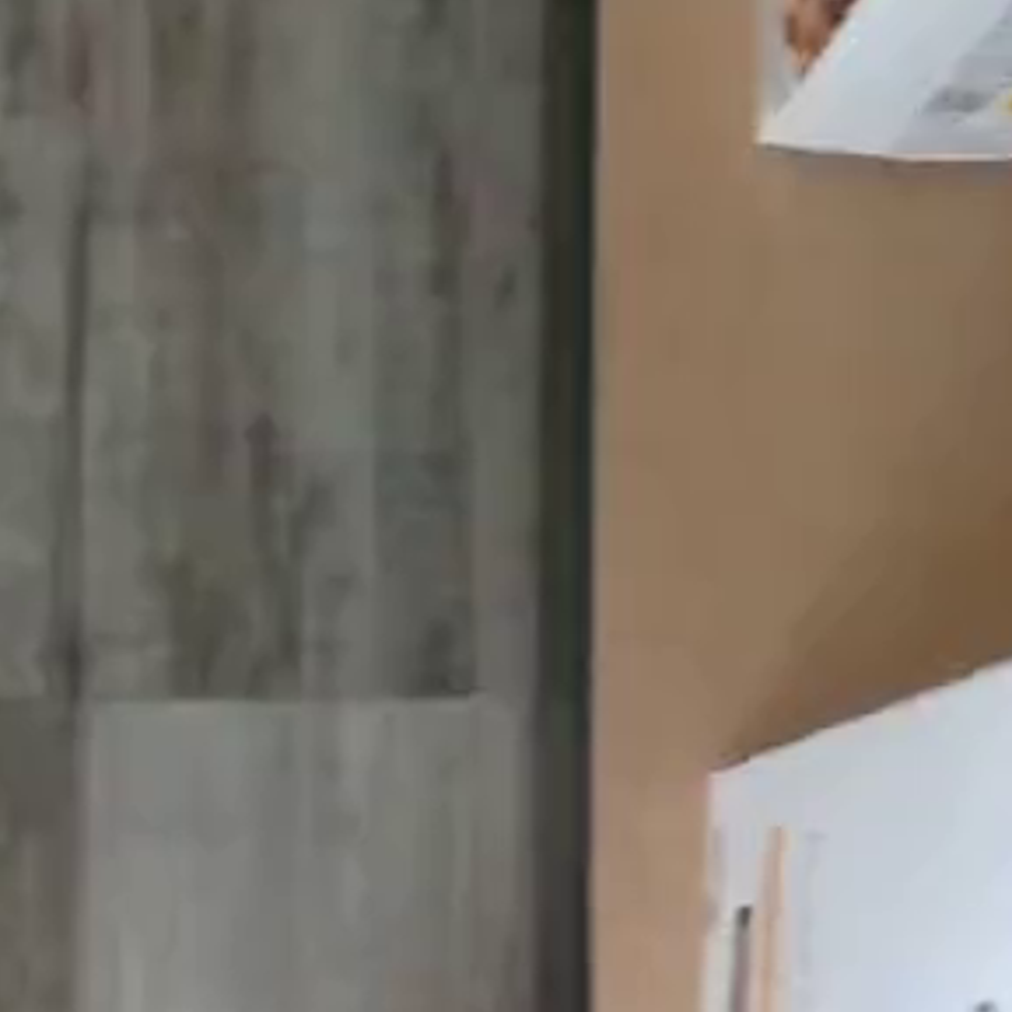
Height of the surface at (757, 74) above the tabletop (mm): 0
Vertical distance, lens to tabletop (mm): 392
